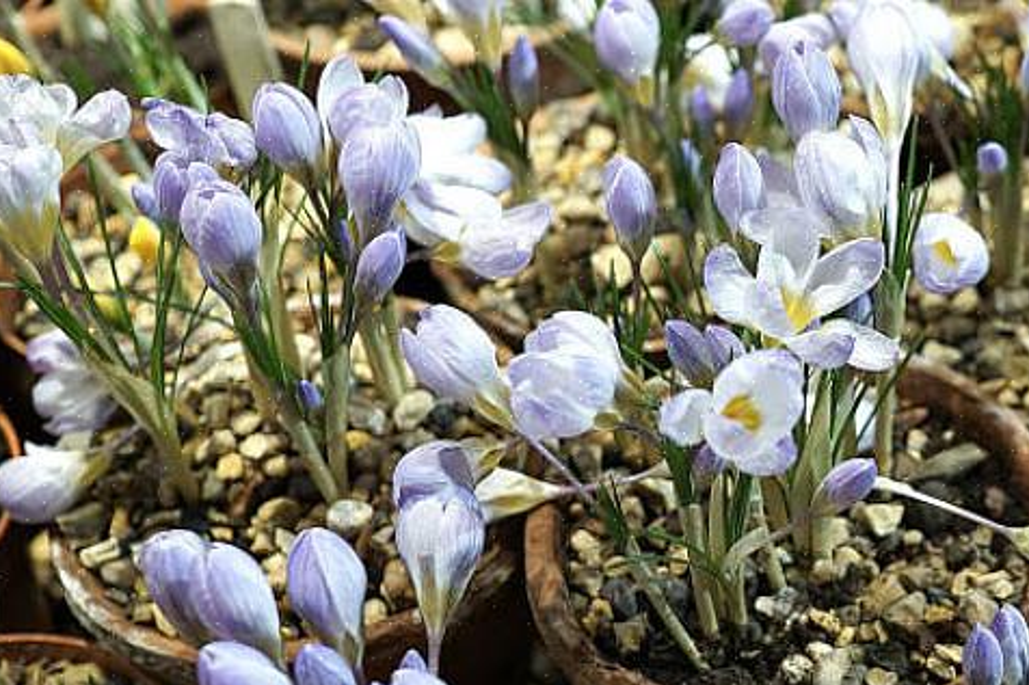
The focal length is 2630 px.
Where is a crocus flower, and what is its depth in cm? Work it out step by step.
Pixel: (439, 554)
Opposite edges: (431, 664), (446, 493)
Span in the image = sqrt((446 - 431)^2 + (664 - 493)^2) = 172 px
Physical span: about 4.0 cm
Depth = focal length * physical span / span in the image = 2630 * 4.0 / 172 = 61.2 cm
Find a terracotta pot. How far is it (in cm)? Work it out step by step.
Pixel: (383, 642)
Opposite edges: (72, 612), (522, 638)
Span in the image = sqrt((522 - 72)^2 + (638 - 612)^2) = 451 px
Physical span: about 12.6 cm
Depth = focal length * physical span / span in the image = 2630 * 12.6 / 451 = 73.5 cm
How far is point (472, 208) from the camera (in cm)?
69.9
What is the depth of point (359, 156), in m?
0.639
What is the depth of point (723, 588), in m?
0.687
